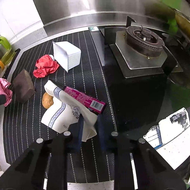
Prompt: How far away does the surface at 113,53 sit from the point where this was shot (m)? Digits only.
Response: 0.201

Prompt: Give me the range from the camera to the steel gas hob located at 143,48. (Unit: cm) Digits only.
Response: 17.5

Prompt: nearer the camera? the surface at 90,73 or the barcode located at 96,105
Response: barcode located at 96,105

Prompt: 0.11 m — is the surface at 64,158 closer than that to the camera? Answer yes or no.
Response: yes

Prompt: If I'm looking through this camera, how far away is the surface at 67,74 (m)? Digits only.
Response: 0.189

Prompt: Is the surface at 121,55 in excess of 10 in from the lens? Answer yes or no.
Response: no

